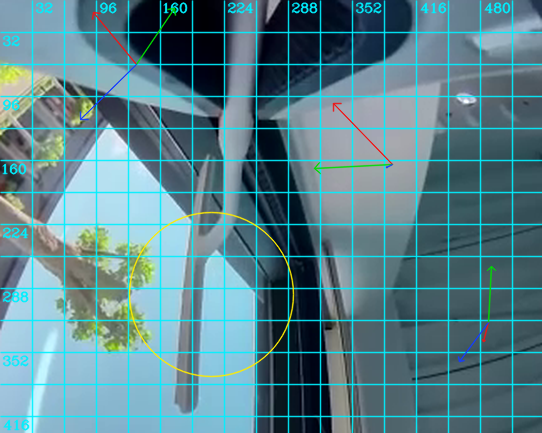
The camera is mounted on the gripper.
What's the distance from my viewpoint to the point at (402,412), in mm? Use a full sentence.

The point at (402,412) lies at roughly 876 millimeters from the camera.

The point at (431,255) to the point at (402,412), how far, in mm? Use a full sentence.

The actual distance between the point at (431,255) and the point at (402,412) is close to 913 millimeters.

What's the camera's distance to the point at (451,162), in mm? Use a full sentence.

The camera's distance to the point at (451,162) comes out to 1780 millimeters.

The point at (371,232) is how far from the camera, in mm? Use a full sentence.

The camera is separated from the point at (371,232) by 555 millimeters.

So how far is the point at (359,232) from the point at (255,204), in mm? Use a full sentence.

From the point at (359,232) to the point at (255,204) it is 291 millimeters.

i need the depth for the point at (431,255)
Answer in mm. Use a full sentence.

In this image, the depth of the point at (431,255) is roughly 1436 millimeters.

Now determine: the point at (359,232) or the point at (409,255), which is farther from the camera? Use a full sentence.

Comparing the point at (409,255) and the point at (359,232), the more distant object is the point at (409,255).

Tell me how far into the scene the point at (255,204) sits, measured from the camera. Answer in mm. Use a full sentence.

The point at (255,204) has a depth from the camera of 369 millimeters.

